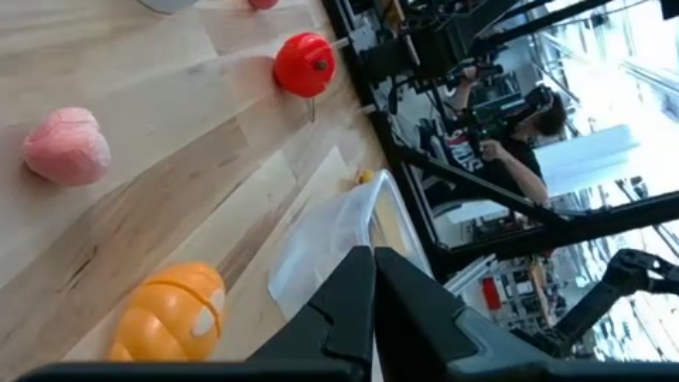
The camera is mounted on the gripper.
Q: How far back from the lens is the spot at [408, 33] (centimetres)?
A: 68.8cm.
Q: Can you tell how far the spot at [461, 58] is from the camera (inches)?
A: 26.8in.
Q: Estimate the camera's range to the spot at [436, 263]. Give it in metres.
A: 0.795m.
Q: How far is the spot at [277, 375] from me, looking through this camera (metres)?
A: 0.034m.
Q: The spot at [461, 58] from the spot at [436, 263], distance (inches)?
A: 13.5in.
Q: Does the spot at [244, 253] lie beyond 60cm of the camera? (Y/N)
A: N.
